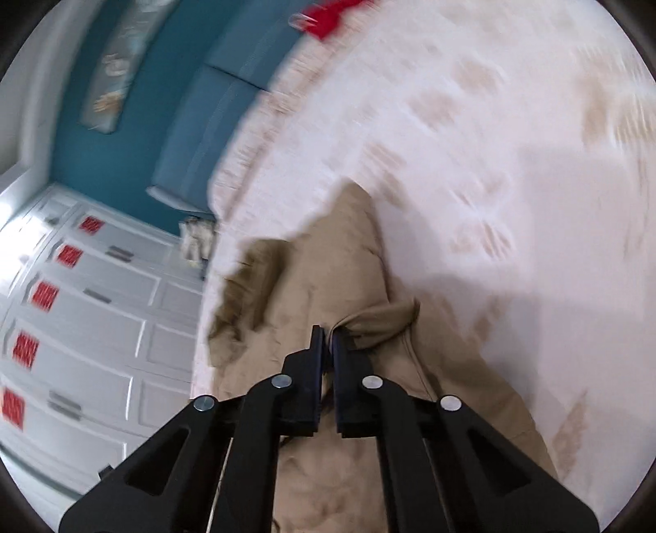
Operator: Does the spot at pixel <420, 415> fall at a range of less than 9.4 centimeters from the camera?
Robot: Yes.
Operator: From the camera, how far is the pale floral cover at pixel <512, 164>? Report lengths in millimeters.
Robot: 119
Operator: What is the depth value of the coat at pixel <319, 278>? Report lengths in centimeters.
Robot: 18.6
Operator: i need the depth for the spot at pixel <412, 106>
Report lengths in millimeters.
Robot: 231
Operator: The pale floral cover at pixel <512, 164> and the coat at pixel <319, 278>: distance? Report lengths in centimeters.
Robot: 15.9
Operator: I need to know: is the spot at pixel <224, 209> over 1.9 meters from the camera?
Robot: No.
